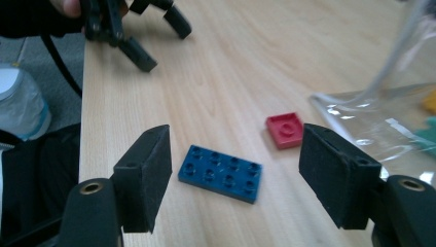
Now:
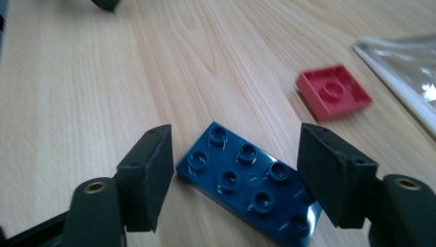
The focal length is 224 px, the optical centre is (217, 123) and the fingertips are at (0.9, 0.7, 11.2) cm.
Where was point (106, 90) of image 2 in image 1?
[145, 126]
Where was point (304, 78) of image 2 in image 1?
[269, 121]
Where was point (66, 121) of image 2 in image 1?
[122, 145]
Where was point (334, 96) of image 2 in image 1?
[287, 132]
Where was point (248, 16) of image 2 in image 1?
[239, 75]
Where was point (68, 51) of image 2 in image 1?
[121, 100]
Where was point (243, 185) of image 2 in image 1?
[217, 174]
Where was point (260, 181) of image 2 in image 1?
[226, 170]
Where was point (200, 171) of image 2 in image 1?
[191, 173]
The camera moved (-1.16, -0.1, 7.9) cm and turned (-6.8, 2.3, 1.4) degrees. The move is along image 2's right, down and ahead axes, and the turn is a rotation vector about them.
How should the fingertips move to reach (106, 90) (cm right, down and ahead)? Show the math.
Same point in image 1: (145, 126)
Lens distortion: small
With the camera's turn undone = (145, 126) rotated by (6.8, -2.3, -1.4) degrees = (134, 101)
Disparity in x = 134 - 106 = 28 px
Pixels from centre = 134 - 217 = -83 px
Depth = (focal length × move right - pixels from centre × move ahead) / disparity = (224 × (-1.16) - (-83) × 7.9) / 28 = (-259.84 - (-655.7)) / 28 = 395.86 / 28 = 14.1 cm
Right of the camera = (x - centre x) × depth / focal length = (106 - 217) × 14.1 / 224 = -7.0 cm
Down from the camera = (y - centre y) × depth / focal length = (90 - 123) × 14.1 / 224 = -2.1 cm
Offset = (right, down, depth) - fingertips = (-7.0, -2.1, 14.1) - (0.9, 0.7, 11.2) = (-7.9, -2.8, 2.9) cm
Is that point where the fingertips would close? no
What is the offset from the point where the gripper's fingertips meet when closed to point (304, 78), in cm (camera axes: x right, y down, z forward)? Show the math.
Same point in image 1: (269, 121)
Lens distortion: small
With the camera's turn undone = (269, 121) rotated by (6.8, -2.3, -1.4) degrees = (260, 93)
Disparity in x = 260 - 304 = -44 px
Pixels from centre = 260 - 217 = 43 px
Depth = (focal length × move right - pixels from centre × move ahead) / disparity = (224 × (-1.16) - 43 × 7.9) / (-44) = (-259.84 - 339.7) / (-44) = -599.54 / (-44) = 13.6 cm
Right of the camera = (x - centre x) × depth / focal length = (304 - 217) × 13.6 / 224 = 5.3 cm
Down from the camera = (y - centre y) × depth / focal length = (78 - 123) × 13.6 / 224 = -2.7 cm
Offset = (right, down, depth) - fingertips = (5.3, -2.7, 13.6) - (0.9, 0.7, 11.2) = (4.4, -3.4, 2.4) cm
Is that point where the fingertips would close? no
